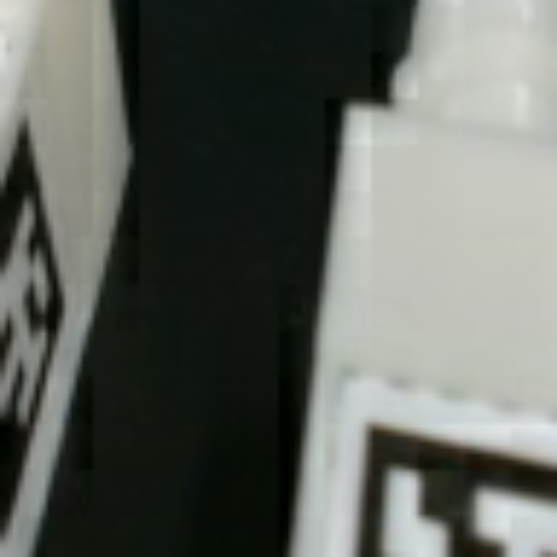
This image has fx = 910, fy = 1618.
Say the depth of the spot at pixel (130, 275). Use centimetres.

Roughly 12.7 cm

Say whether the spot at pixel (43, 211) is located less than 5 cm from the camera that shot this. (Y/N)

N

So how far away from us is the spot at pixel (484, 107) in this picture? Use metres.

Roughly 0.098 m

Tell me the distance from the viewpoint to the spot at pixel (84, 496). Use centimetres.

Roughly 11.4 cm

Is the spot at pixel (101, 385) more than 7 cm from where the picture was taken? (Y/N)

Y

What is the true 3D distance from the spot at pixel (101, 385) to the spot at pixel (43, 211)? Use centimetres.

Roughly 1.8 cm

